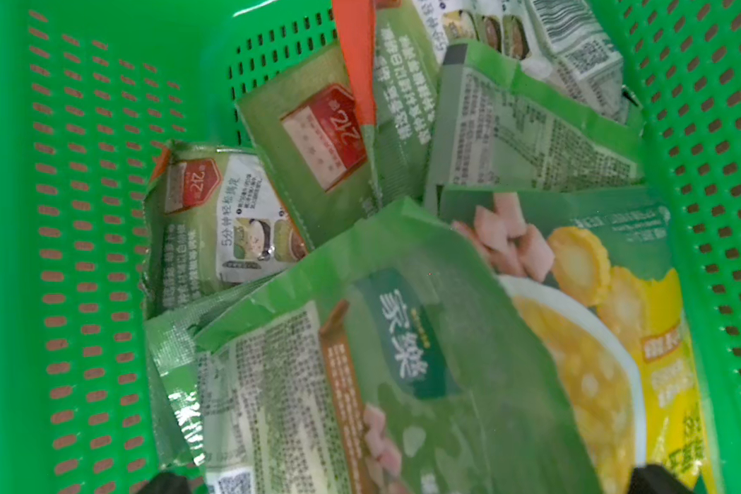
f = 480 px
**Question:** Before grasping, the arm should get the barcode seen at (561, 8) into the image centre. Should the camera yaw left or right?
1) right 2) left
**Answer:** 1)

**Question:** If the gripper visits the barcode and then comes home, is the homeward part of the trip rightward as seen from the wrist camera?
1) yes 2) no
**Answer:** 2)

